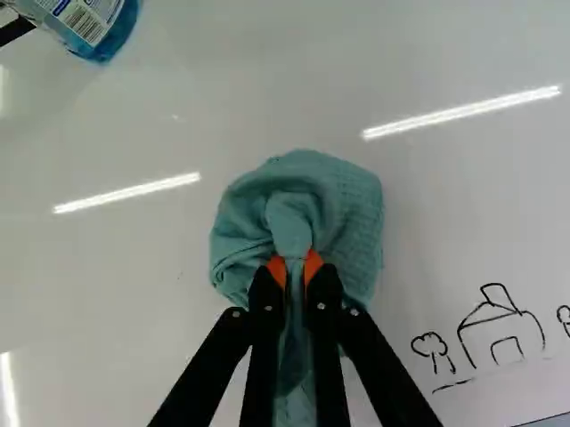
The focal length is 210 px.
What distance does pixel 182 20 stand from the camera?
0.833ft

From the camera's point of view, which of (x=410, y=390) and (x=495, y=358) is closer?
(x=410, y=390)

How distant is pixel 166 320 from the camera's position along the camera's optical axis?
0.231m

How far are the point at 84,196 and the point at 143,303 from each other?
0.152 meters

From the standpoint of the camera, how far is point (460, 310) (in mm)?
197

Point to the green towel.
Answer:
(343,208)

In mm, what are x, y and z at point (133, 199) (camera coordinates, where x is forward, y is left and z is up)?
(246, 186, 25)

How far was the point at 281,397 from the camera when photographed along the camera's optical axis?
13.5cm

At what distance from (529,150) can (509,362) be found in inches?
7.97

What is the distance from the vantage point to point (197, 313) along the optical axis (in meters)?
0.228

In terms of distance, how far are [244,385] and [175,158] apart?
0.848 feet

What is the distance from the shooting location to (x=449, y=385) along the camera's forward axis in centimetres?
19.4

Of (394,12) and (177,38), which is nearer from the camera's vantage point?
(394,12)

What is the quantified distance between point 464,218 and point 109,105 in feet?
1.377

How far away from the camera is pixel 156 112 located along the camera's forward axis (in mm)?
250

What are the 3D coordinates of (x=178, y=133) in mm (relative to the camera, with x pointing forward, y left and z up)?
(245, 132, 101)

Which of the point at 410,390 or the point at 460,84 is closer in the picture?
the point at 410,390

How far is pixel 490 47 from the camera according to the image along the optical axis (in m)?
0.209
